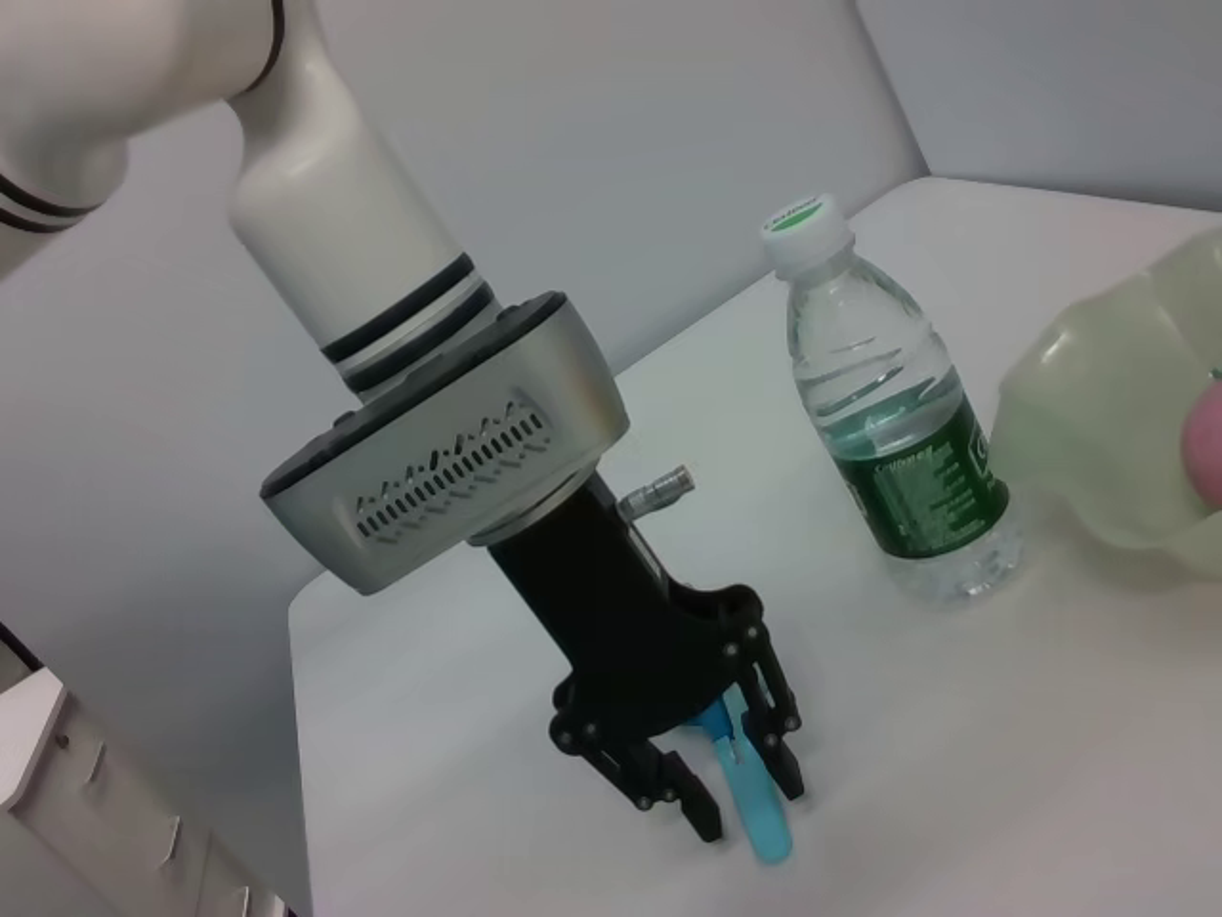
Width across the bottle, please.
58 millimetres
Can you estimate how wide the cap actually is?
30 millimetres
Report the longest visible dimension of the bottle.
178 millimetres
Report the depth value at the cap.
422 millimetres
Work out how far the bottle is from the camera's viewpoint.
444 millimetres
